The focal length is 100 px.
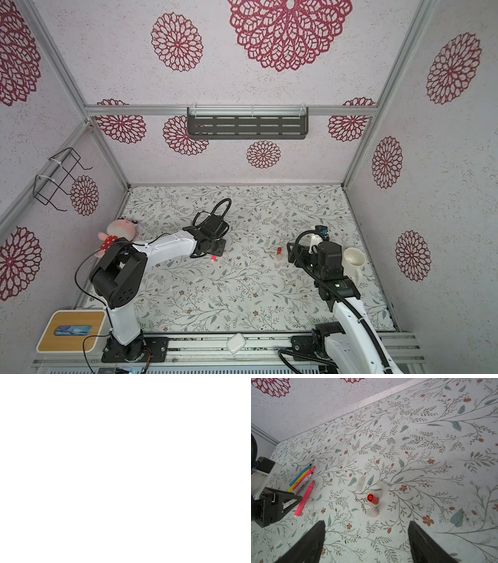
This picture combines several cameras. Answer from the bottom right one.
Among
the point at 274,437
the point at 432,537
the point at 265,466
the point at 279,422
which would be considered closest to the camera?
the point at 432,537

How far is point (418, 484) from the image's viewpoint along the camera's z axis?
249 millimetres

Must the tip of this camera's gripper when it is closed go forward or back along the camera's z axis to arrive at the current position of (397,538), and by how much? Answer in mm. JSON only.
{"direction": "forward", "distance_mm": 123}

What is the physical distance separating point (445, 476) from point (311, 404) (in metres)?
0.644

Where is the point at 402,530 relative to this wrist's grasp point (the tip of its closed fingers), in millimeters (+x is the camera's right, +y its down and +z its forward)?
(65, 68, 127)

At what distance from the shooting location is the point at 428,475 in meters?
0.250

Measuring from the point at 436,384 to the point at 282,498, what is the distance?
22.99 inches

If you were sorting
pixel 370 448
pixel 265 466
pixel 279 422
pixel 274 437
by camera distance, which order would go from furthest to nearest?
1. pixel 274 437
2. pixel 279 422
3. pixel 370 448
4. pixel 265 466

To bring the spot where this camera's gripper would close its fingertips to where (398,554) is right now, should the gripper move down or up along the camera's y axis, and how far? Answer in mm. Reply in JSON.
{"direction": "down", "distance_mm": 103}

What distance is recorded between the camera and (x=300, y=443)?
553mm

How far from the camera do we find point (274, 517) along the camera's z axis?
0.773 feet

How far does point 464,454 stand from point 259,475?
18.60 inches

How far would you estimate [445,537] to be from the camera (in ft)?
0.644

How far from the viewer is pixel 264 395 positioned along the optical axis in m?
0.458

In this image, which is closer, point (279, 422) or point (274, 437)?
point (279, 422)

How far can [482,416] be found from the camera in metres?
0.267

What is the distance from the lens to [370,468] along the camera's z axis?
31.5 centimetres

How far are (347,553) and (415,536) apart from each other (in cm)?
22.3

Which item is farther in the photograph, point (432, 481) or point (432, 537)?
point (432, 481)

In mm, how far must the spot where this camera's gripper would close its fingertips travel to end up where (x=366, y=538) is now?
172

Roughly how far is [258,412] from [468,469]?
3.117 ft

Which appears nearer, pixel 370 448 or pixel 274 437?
pixel 370 448

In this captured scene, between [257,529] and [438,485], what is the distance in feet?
2.091

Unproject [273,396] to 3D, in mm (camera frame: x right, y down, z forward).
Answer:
(-499, -343, 467)

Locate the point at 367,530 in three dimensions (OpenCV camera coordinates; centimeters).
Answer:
(-1.7, 13.1, 24.4)

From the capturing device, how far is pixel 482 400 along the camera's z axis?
28.4 centimetres

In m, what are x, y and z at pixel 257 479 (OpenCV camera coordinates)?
(-0.275, 0.019, 0.223)
